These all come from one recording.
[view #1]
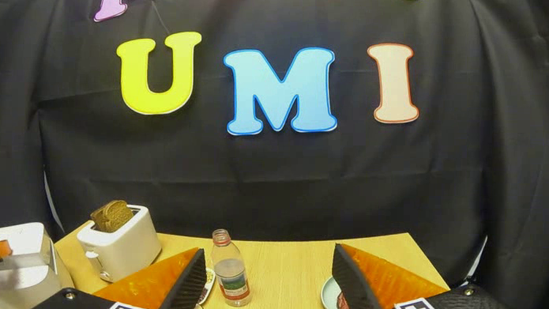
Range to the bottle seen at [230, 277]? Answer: Roughly 40.4 centimetres.
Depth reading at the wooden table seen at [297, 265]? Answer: Roughly 57.3 centimetres.
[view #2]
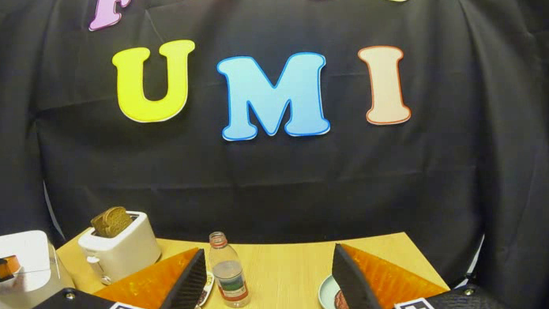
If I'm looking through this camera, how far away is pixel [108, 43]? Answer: Roughly 70.8 centimetres.
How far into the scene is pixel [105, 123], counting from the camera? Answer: Roughly 75.1 centimetres.
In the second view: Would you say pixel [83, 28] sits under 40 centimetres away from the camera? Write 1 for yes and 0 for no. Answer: 0
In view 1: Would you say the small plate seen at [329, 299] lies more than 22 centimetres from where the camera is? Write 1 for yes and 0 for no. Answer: 1
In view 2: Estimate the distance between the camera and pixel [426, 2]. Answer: Roughly 68.4 centimetres.
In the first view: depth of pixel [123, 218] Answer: Roughly 51.4 centimetres.
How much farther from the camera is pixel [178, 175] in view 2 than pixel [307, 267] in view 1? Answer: 22.0 centimetres.
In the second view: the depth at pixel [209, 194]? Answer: Roughly 78.7 centimetres.
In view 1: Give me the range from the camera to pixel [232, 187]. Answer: Roughly 77.3 centimetres.
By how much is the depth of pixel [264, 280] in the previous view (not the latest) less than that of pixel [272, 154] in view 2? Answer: 24.6 centimetres.
